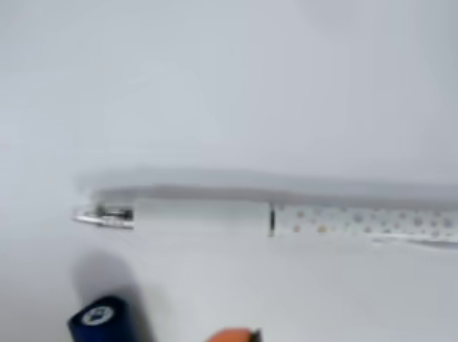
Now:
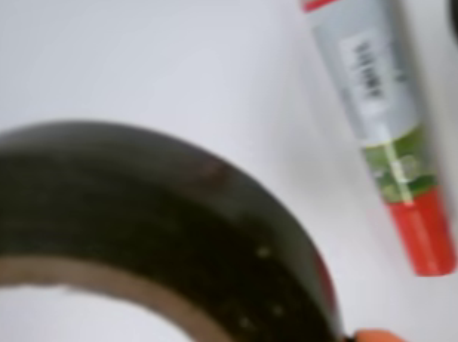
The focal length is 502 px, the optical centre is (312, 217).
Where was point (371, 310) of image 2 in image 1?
[259, 36]
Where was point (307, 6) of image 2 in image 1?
out of view
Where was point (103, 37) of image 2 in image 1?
out of view
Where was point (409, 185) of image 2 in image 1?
out of view
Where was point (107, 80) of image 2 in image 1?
out of view
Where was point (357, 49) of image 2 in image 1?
out of view
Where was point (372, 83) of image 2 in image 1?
out of view
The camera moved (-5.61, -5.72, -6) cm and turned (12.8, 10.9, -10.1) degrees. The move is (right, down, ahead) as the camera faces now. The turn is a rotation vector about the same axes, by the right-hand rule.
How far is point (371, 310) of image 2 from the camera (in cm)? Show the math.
In image 1: (259, 36)
Lens distortion: small
Corrected for the turn = (259, 36) rotated by (-12.8, -10.9, 10.1) degrees = (188, 137)
Parallax in x = 188 - 371 = -183 px
Pixels from centre = 188 - 312 = -124 px
Depth = (focal length * move right - pixels from centre * move ahead) / parallax = (502 * (-5.61) - (-124) * (-6)) / (-183) = (-2816.22 - 744) / (-183) = -3560.22 / (-183) = 19.5 cm
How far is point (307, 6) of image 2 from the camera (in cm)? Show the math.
In image 1: out of view, so can't triangulate
Depth by eye: about 13.8 cm
